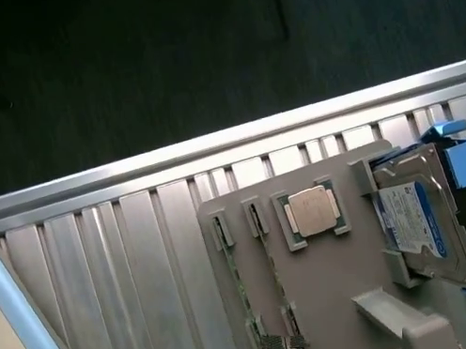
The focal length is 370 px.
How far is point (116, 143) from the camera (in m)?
1.211
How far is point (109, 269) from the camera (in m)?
0.374
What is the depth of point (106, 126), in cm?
121.5
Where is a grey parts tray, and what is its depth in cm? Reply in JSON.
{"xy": [314, 275], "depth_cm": 36.9}
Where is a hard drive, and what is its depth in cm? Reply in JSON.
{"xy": [430, 201], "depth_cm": 25.5}
